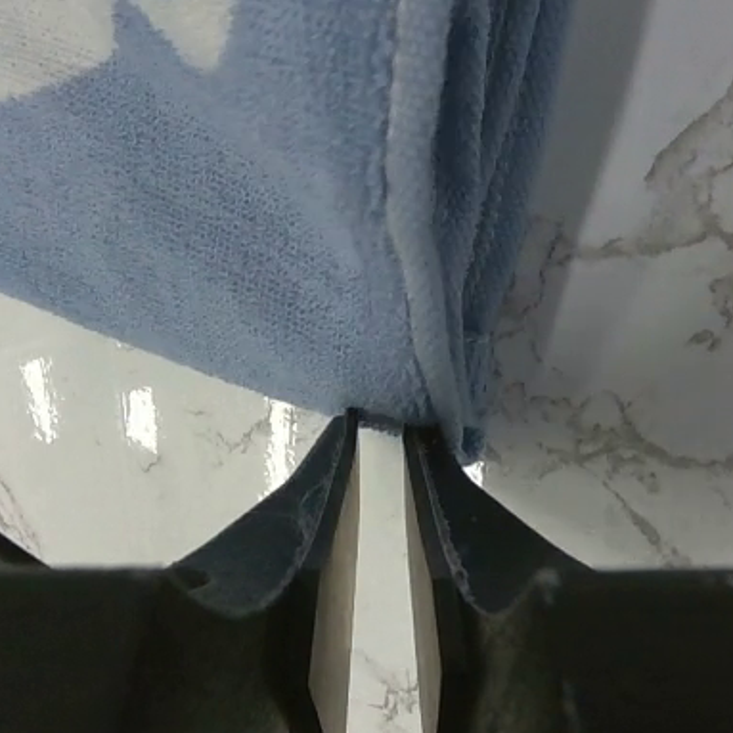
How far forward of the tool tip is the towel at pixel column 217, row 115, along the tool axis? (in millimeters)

43 mm.

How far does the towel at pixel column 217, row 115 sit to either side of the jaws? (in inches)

Left 1.2 in.

